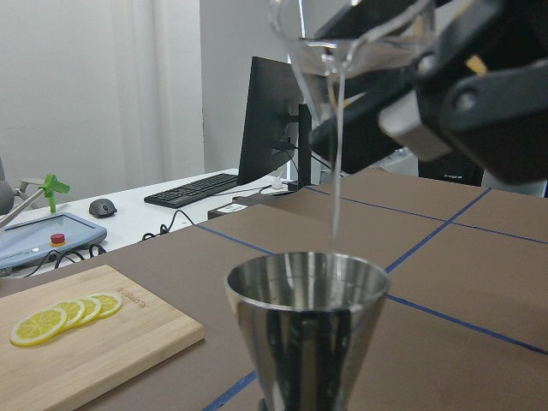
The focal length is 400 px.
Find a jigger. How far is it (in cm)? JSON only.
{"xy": [307, 318], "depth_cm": 18.5}
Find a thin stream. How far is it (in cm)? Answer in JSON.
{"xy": [336, 171], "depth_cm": 18.4}
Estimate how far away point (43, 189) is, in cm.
113.9
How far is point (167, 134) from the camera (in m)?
2.690
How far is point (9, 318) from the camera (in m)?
0.472
